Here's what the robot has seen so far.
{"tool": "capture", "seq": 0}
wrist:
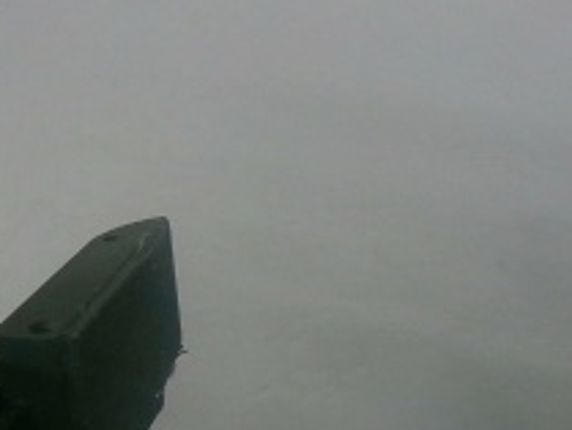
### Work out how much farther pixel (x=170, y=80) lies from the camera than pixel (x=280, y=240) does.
0.033 m

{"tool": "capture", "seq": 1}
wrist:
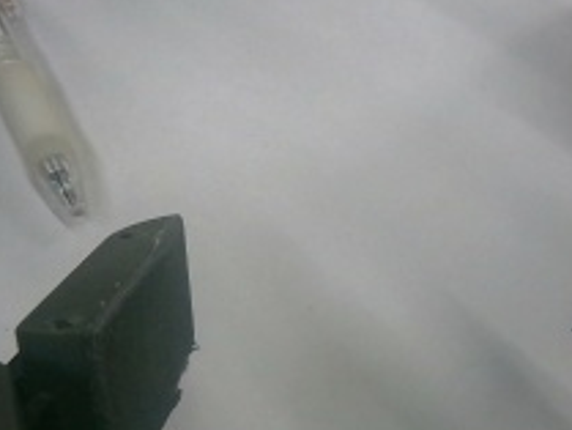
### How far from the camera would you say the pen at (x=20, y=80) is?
0.169 m

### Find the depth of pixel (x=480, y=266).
0.130 m

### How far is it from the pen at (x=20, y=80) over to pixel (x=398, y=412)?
0.131 m

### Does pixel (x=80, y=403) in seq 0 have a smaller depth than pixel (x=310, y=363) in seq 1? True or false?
true

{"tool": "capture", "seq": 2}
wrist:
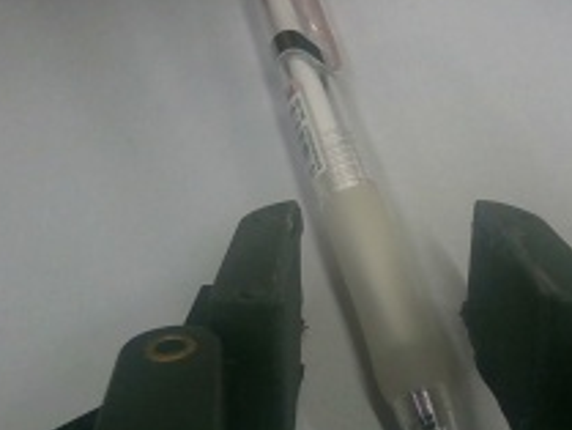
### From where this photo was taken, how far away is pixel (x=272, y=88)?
0.135 m

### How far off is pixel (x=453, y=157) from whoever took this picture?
0.123 m

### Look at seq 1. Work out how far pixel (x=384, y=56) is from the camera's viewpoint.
0.174 m

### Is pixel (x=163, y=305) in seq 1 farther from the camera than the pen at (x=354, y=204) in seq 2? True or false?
false

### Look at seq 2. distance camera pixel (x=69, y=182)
0.125 m

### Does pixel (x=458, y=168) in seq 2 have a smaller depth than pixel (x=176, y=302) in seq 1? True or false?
false

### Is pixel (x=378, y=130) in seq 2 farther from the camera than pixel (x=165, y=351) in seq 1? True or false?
true

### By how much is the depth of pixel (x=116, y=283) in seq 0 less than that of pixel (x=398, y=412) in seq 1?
0.034 m

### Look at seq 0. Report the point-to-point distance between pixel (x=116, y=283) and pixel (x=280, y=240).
0.070 m

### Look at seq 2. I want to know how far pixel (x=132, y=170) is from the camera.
0.125 m

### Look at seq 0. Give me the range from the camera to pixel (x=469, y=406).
0.119 m

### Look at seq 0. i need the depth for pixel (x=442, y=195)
0.147 m

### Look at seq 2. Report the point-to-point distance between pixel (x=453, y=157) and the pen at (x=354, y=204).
0.029 m

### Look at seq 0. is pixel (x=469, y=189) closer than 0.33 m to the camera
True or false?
true

